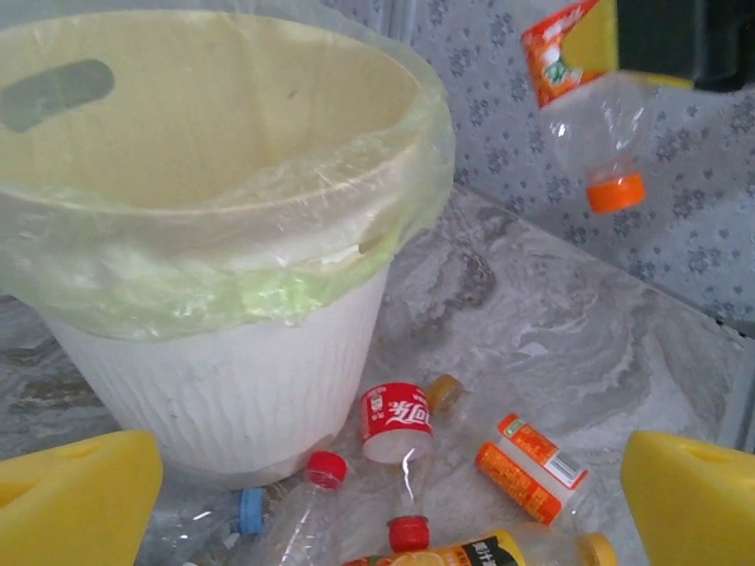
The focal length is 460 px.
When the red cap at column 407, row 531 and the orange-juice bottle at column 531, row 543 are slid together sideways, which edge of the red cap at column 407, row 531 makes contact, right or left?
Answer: right
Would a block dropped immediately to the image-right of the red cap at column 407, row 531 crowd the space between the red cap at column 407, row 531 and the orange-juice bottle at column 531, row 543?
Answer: yes
